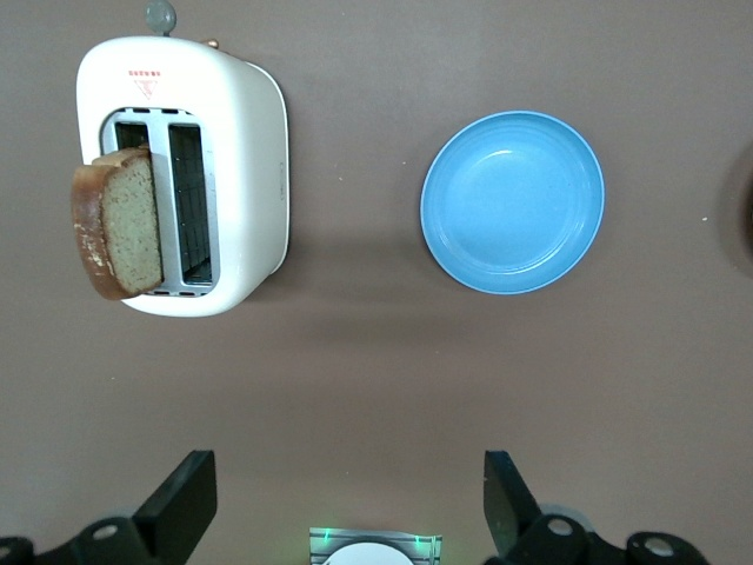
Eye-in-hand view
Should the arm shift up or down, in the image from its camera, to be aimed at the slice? up
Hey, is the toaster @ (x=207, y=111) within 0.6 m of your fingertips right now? yes
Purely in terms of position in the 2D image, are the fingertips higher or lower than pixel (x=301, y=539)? higher
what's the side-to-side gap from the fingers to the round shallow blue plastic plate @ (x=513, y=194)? 0.158 m right
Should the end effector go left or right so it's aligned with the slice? left
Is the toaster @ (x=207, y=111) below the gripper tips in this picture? no
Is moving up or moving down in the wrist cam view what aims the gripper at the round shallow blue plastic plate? up
